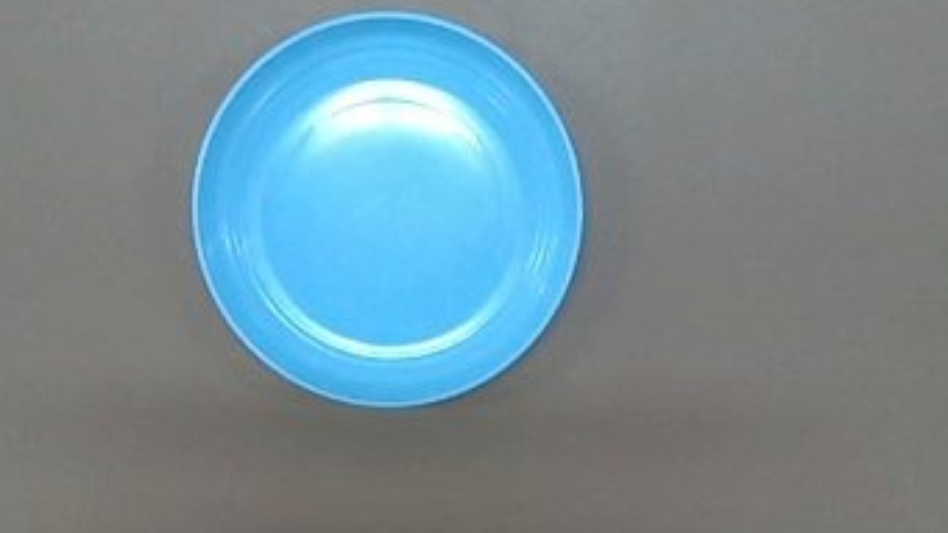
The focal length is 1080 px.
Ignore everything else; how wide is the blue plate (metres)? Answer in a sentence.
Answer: For the blue plate, the width is 0.197 metres.
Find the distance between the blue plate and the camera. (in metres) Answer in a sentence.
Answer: Seen from the camera, the blue plate lies at a depth of 0.562 metres.
